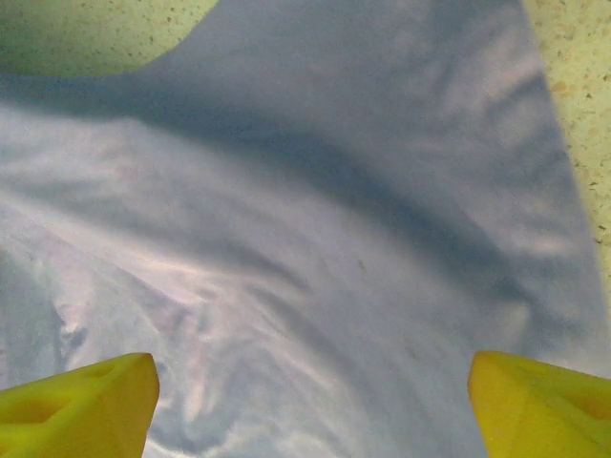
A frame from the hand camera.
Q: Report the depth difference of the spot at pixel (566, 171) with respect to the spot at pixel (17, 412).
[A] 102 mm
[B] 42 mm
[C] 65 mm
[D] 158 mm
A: C
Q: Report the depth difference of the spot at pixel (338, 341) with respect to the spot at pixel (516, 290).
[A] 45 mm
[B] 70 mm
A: A
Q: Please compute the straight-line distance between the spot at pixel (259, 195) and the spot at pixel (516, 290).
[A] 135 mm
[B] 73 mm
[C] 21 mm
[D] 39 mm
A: A
